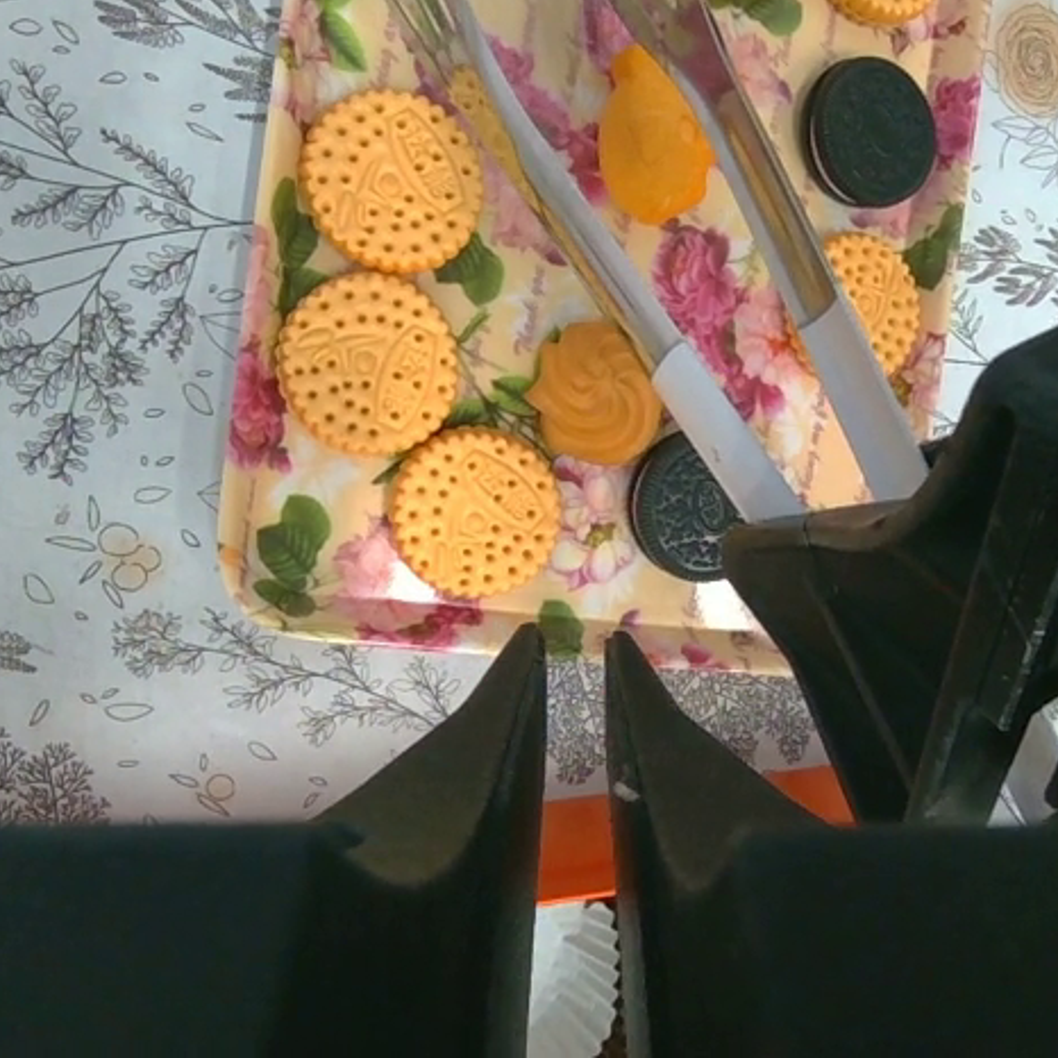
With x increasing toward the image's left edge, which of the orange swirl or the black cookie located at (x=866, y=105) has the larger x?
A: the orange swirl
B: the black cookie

A: the orange swirl

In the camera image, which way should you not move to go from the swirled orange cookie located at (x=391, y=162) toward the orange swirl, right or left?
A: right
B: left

B: left

